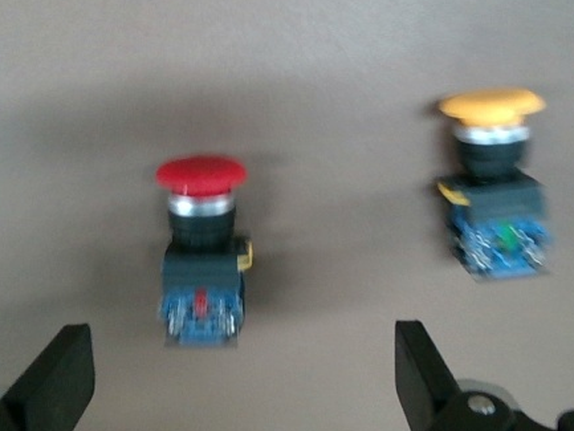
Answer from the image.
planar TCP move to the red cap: Left 2.1 centimeters, then up 4.0 centimeters.
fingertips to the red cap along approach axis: 5.6 centimeters.
